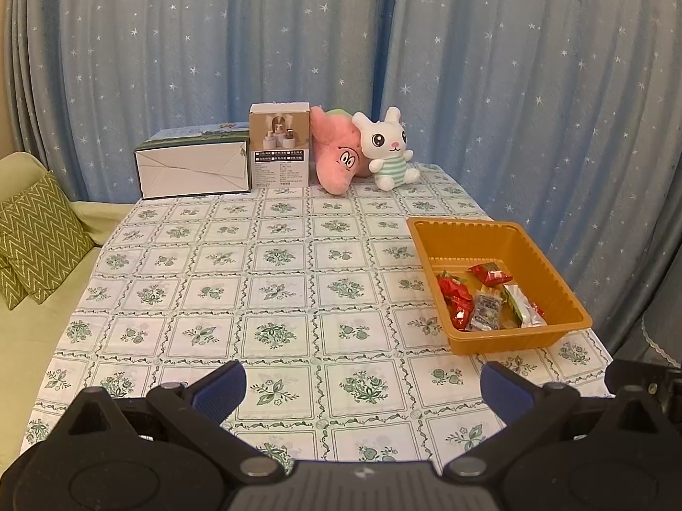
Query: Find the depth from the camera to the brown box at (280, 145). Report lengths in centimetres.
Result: 72.8 centimetres.
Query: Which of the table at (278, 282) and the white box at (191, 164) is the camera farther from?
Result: The white box.
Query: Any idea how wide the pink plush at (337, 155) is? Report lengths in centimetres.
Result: 10.6 centimetres.
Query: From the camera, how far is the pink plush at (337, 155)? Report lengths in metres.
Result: 0.766 metres.
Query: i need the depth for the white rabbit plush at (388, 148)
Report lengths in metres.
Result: 0.748 metres.
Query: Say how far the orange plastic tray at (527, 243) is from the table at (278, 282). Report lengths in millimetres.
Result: 406 millimetres.
